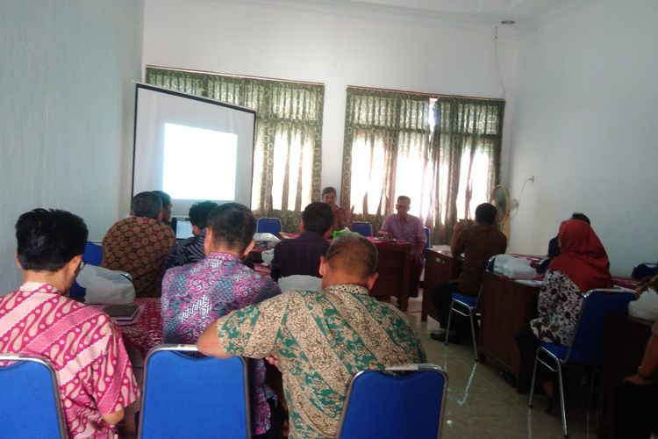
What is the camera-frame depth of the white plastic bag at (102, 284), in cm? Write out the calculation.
Edge pixels: (75, 281), (135, 293)
Physical size across the view ~ 28.0 cm
Apparent size = sqrt((135 - 75)**2 + (293 - 281)**2) = 61 px
Focal length ~ 520 px
Distance from the camera = focal length * physical size / apparent size = 520 * 28.0 / 61 = 238.7 cm
